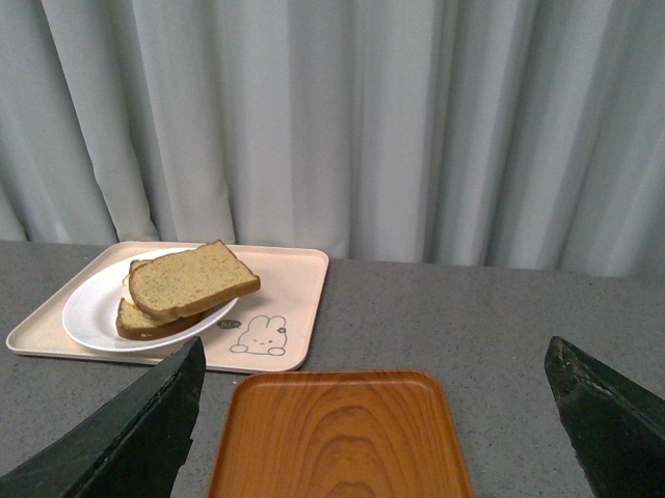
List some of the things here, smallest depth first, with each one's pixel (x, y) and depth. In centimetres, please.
- brown wooden tray: [390, 433], 40.4 cm
- bread slice: [131, 324], 49.7 cm
- bread slice: [171, 286], 51.1 cm
- white plate: [88, 315], 56.4 cm
- beige tray: [287, 302], 59.1 cm

